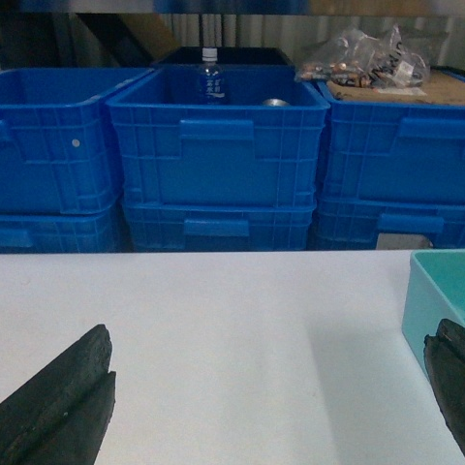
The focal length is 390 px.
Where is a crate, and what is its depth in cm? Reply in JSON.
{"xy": [246, 152], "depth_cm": 57.3}
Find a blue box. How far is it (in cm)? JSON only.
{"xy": [392, 152], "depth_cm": 60.6}
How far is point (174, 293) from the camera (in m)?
0.518
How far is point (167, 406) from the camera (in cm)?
36.7
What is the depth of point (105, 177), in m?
0.583
